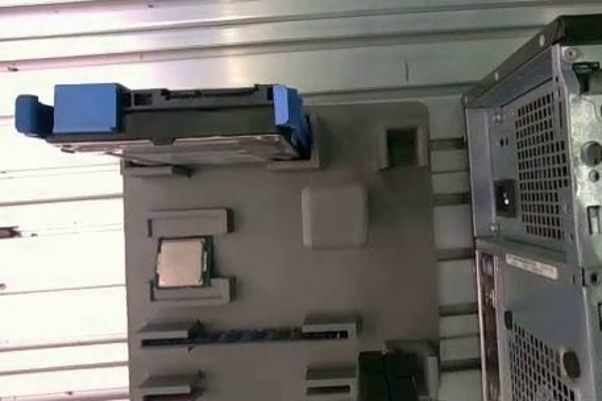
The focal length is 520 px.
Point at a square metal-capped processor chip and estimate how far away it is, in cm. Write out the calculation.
Position in the image: (183, 257)
Opposite edges: (157, 262), (207, 262)
Size in the image = 207 - 157 = 50 px
Real size: about 3.4 cm
Distance = focal length * real size / size in the image = 520 * 3.4 / 50 = 35.4 cm
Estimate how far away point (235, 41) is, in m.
0.380
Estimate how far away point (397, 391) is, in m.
0.134
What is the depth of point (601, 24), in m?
0.211
